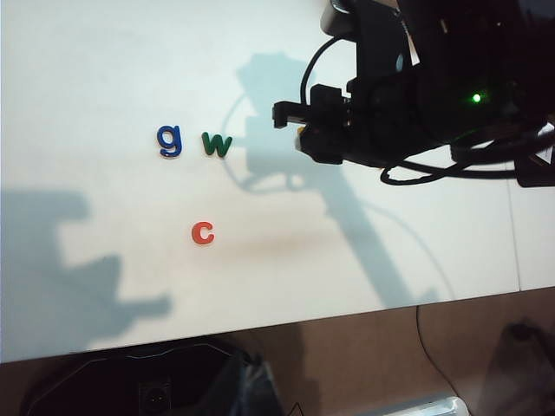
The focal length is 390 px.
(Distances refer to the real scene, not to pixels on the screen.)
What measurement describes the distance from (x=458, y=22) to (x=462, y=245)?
421 mm

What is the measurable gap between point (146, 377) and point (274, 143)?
677mm

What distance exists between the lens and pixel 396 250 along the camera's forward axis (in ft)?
1.672

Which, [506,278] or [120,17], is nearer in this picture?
[120,17]

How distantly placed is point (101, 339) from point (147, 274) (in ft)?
0.226

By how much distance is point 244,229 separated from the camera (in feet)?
1.408

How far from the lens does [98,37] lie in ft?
1.288

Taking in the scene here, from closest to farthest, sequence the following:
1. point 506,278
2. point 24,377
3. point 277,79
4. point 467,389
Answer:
point 277,79 < point 506,278 < point 24,377 < point 467,389

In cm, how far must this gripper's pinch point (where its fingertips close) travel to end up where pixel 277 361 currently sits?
105.4

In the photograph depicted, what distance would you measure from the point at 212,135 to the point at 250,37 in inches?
5.12

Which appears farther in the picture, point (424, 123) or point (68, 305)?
point (68, 305)

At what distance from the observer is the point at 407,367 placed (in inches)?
49.26

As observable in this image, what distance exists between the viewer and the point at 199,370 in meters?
0.932

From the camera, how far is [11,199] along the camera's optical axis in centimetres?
34.7

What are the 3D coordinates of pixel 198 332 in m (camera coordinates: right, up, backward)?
(-0.087, -0.124, -0.398)

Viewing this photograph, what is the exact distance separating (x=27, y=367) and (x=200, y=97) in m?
0.754

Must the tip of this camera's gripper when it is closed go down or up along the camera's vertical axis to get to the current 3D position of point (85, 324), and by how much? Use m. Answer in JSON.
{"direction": "down", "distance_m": 0.067}

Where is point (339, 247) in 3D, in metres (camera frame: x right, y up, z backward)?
(0.066, -0.046, -0.475)

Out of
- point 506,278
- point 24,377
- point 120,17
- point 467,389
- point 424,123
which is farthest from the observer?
point 467,389

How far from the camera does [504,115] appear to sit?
0.655 feet

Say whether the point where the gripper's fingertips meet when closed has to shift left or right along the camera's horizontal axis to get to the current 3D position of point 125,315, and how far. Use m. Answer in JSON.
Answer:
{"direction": "left", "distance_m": 0.141}

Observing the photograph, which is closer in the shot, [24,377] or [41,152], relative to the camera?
[41,152]

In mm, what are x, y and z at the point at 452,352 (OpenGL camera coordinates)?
(564, -484, -1335)

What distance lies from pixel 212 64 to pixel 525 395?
1.642 metres

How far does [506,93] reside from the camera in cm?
19.1

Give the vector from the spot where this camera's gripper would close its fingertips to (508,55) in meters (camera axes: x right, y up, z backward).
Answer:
(0.114, 0.110, -0.090)

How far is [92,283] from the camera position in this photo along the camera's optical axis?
0.364 meters
